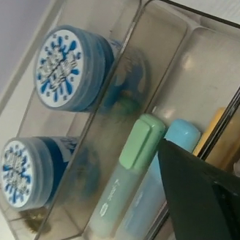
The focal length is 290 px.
The light-blue stick @ (183, 134) sideways from the fingers: how far in centimeters? No need to be exact. Right 7 cm
my fingertips and the green stick @ (127, 176): how far apart in centimeters? No need to be exact. 10 cm
Along the approach axis only, how far from the fingertips to the light-blue stick @ (183, 134) in centimeters? No need to be exact. 3 cm
